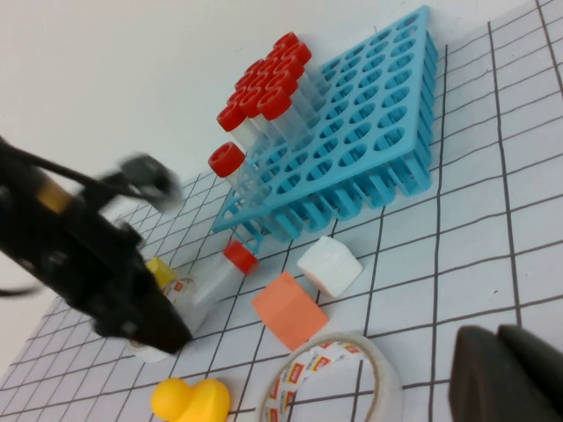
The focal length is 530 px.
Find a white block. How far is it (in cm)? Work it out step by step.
Position in the image: (327, 263)
Edge pixels: (311, 246), (349, 284)
Apparent size = sqrt((349 - 311)^2 + (284 - 246)^2) = 54 px
Real size: about 4.1 cm
Distance = focal length * real size / apparent size = 530 * 4.1 / 54 = 40.2 cm
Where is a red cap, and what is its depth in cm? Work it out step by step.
Position in the image: (227, 157)
Edge pixels: (215, 171), (238, 148)
Apparent size = sqrt((238 - 215)^2 + (171 - 148)^2) = 33 px
Real size: about 2.8 cm
Distance = focal length * real size / apparent size = 530 * 2.8 / 33 = 45.0 cm
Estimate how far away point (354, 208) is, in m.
0.463
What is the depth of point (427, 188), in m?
0.431
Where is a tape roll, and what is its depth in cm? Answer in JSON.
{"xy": [332, 347], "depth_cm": 34.7}
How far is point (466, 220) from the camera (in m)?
0.380
